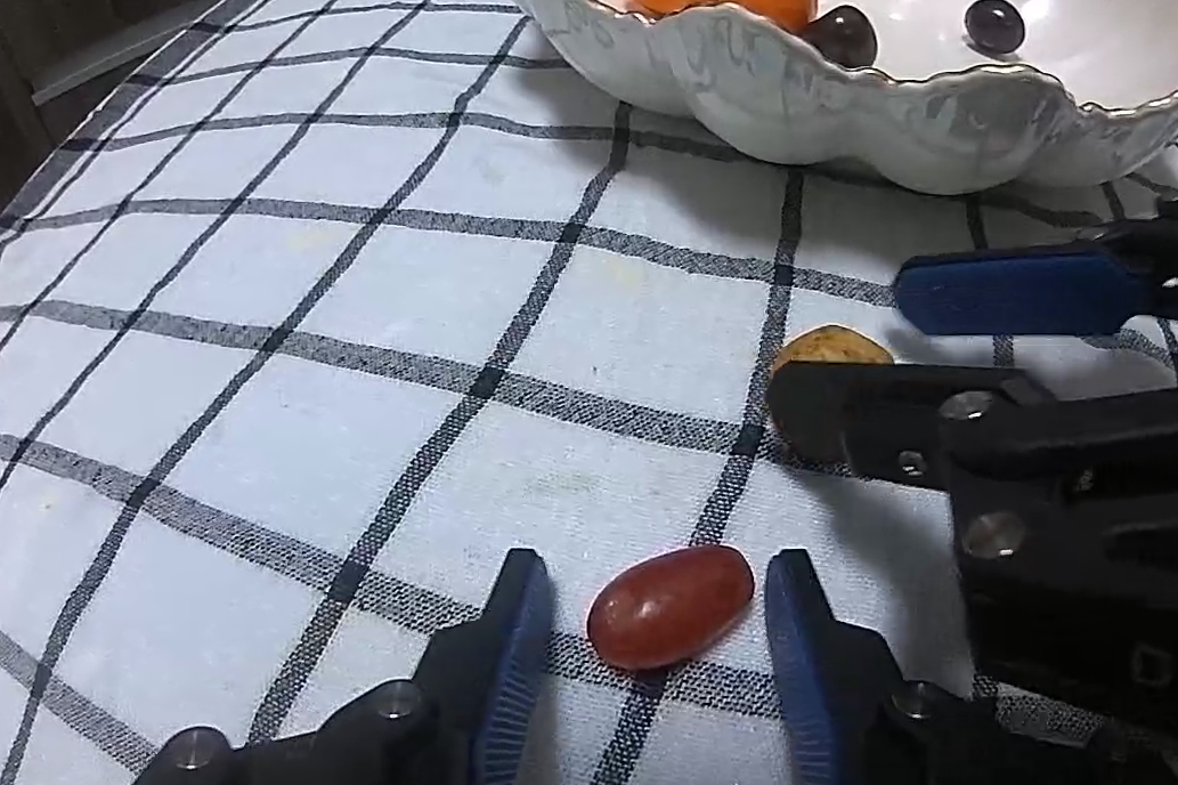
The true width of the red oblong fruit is 1.8 cm.
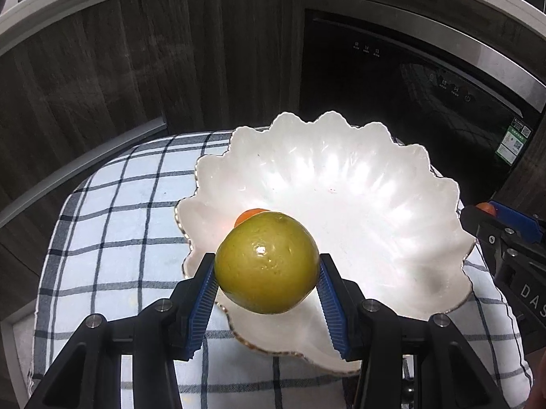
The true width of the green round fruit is 4.4 cm.
